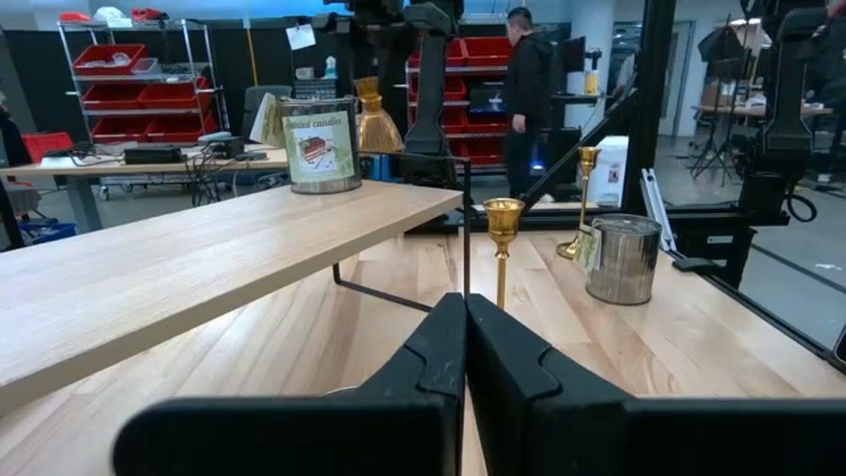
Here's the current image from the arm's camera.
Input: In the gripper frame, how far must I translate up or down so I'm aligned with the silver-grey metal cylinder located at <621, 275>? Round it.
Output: 15 centimeters down
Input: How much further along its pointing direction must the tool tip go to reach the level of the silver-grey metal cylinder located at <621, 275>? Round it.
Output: 36 centimeters
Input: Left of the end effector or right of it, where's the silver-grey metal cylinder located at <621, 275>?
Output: right
